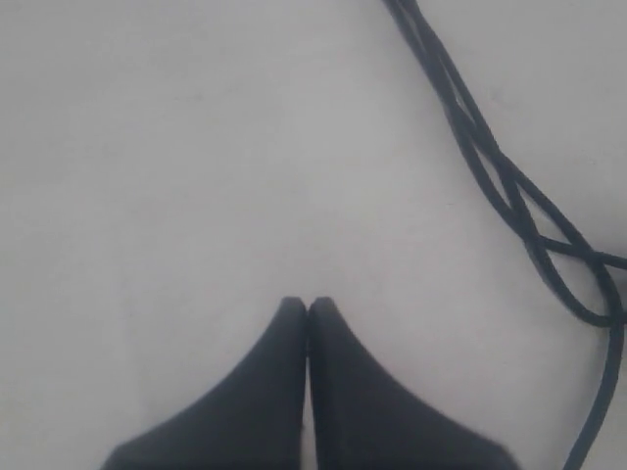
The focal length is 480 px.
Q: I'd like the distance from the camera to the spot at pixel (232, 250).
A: Its depth is about 0.307m.
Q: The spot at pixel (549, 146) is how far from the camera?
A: Roughly 0.340m.
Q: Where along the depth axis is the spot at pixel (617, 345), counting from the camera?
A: About 0.280m from the camera.
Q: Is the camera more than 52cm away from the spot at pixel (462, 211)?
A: no
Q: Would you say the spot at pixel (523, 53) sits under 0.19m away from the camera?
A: no
